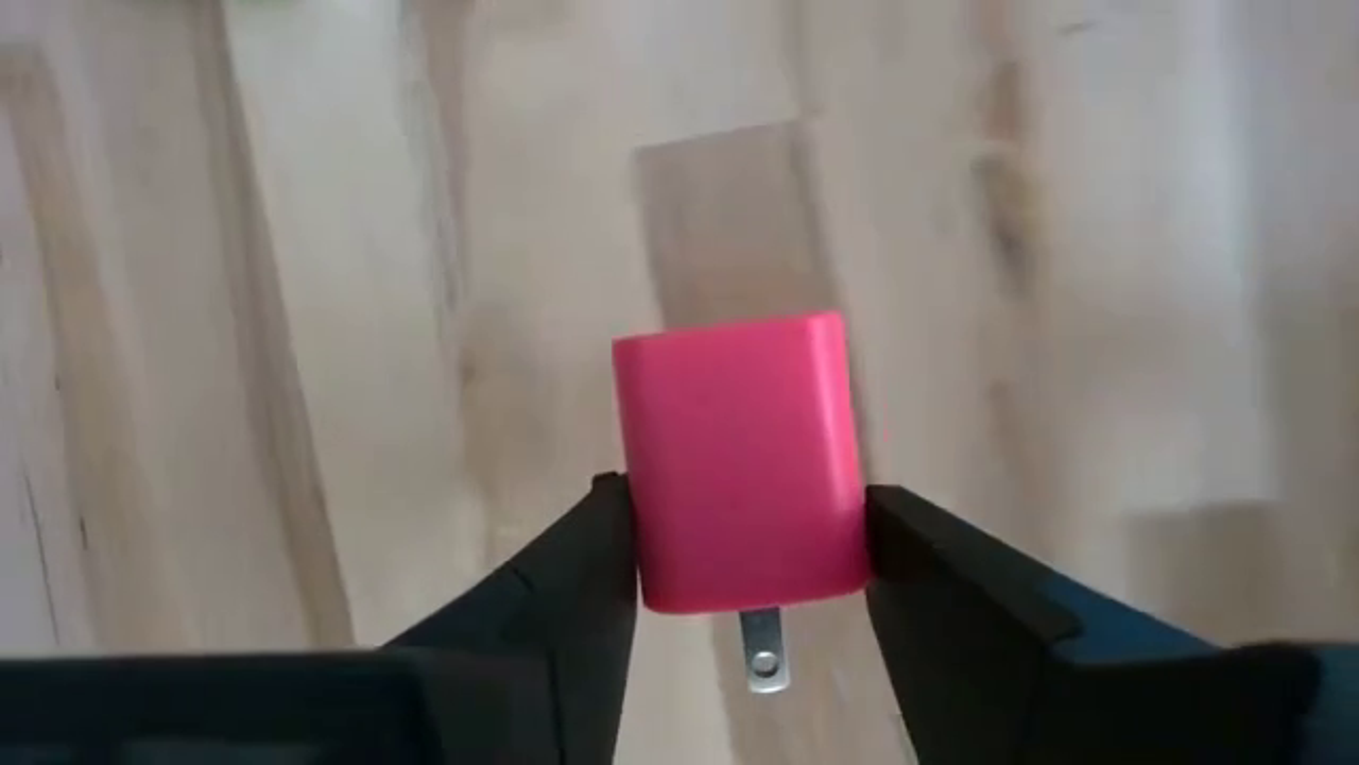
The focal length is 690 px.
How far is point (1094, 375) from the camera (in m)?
0.154
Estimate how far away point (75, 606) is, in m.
0.170
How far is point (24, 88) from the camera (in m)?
0.159
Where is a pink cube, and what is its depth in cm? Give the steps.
Position in the image: (733, 389)
Endpoints: (725, 326), (761, 606)
Size in pixels = sqrt((761 - 725)^2 + (606 - 326)^2) = 282 px
Actual size: about 3.8 cm
Distance = focal length * actual size / size in pixels = 690 * 3.8 / 282 = 9.3 cm
